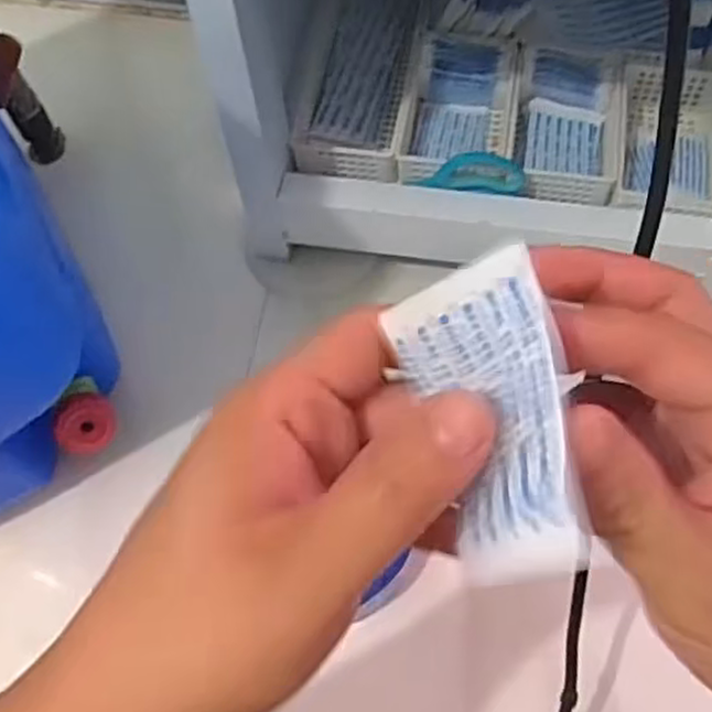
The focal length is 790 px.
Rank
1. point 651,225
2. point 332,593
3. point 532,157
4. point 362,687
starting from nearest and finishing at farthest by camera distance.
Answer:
point 332,593, point 651,225, point 362,687, point 532,157

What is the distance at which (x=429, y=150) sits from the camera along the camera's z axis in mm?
583

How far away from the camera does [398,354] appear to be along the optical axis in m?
0.23

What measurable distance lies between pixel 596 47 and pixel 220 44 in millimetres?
317

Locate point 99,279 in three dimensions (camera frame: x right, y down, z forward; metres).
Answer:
(-0.214, -0.064, 0.670)

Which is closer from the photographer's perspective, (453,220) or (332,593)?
(332,593)

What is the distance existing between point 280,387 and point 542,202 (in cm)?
38.7

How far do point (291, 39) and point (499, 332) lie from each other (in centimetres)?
45.1

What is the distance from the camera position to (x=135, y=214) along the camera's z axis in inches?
27.56

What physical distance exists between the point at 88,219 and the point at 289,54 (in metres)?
0.23

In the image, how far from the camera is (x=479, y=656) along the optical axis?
48.7cm

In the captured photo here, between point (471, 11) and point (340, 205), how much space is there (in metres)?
0.19

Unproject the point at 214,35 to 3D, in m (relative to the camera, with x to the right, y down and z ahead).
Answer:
(-0.075, -0.171, 0.422)

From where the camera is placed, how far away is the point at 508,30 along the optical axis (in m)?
0.59

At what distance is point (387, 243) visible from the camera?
548 mm

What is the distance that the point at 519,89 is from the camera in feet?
1.87

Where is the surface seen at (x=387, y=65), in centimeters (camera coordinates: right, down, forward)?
(2.5, -22.8, 61.8)

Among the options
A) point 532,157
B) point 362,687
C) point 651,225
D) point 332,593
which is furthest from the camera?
point 532,157

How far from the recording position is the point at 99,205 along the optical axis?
68.9 cm

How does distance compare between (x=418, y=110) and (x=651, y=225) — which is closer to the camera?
(x=651, y=225)

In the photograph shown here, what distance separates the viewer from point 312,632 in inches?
7.56

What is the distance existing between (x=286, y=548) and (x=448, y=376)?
6.6cm
